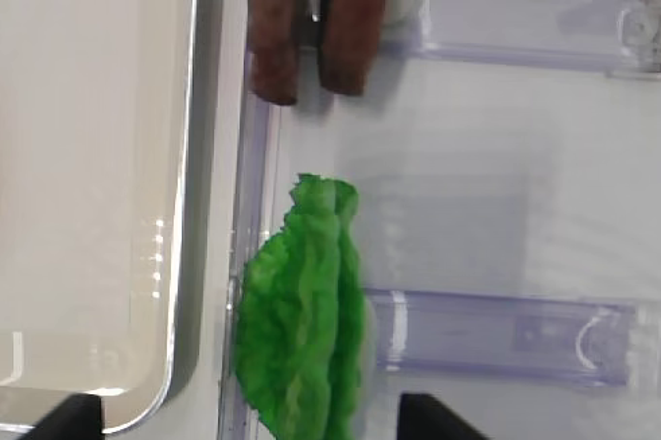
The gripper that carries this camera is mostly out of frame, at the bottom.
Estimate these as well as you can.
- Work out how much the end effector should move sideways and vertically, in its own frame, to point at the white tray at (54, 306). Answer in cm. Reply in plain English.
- In gripper coordinates, pointing the fingers straight at the white tray at (54, 306) calls for a shift of 8.2 centimetres to the left and 3.5 centimetres down.
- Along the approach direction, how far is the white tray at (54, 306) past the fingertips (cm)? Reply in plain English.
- The remaining forward travel before the fingers are even with the white tray is 15.3 centimetres.
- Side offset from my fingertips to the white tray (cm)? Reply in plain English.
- The lateral offset of the white tray from the gripper fingertips is 8.2 centimetres to the left.
